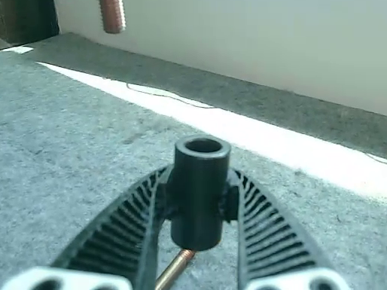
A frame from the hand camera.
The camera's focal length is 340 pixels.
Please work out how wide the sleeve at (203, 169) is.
Just about 1.9 centimeters.

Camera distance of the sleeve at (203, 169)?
Close to 10.9 centimeters.

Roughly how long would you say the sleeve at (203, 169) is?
That's around 4.0 centimeters.

